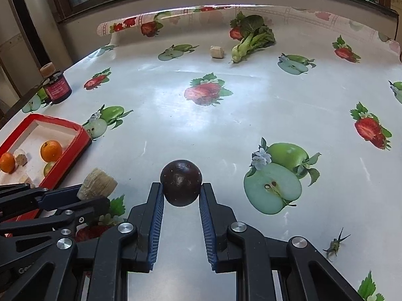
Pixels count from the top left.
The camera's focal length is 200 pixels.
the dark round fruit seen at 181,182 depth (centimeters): 11
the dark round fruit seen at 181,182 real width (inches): 1
